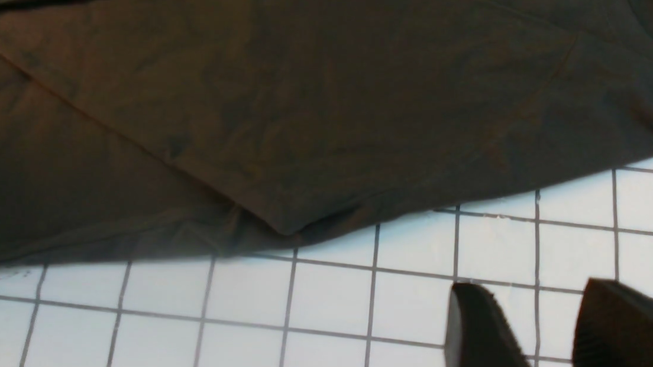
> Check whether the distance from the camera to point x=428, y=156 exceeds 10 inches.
yes
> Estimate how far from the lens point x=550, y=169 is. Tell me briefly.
Approximately 13.1 inches.
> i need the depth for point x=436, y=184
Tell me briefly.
Close to 13.0 inches.
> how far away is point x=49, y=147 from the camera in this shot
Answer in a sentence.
It's 13.3 inches away.
